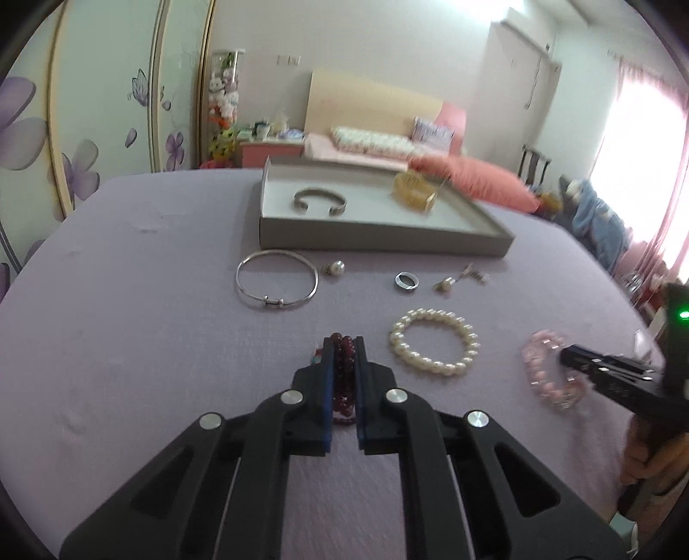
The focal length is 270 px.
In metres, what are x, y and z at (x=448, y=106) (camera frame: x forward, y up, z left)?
(1.930, 1.626, -0.983)

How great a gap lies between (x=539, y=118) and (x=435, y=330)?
3.570m

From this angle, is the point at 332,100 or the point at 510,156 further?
the point at 510,156

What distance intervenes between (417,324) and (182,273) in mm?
206

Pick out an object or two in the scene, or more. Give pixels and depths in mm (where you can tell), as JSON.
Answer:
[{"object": "dark red bead bracelet", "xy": [345, 379]}, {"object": "silver bangle", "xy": [278, 284]}, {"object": "drop earring", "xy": [446, 284], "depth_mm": 244}, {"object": "silver cuff", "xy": [321, 200], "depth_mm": 342}, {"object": "grey tray", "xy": [379, 237], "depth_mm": 262}, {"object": "pearl earring", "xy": [336, 267], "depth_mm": 231}]

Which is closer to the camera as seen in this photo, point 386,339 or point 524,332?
point 386,339

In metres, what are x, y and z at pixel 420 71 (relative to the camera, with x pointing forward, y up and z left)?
(1.721, 1.857, -0.678)

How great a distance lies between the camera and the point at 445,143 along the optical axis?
2.035 metres

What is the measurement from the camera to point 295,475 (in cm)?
10.9

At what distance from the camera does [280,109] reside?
1.789 meters

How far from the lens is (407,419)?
0.201 feet

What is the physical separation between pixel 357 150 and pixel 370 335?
1.773 meters

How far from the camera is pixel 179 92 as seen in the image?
1122mm

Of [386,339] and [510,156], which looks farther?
[510,156]

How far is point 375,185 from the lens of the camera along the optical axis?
42.5cm

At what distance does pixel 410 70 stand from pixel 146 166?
215.7 centimetres

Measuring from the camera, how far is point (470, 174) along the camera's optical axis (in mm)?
1184

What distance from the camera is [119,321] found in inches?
5.85
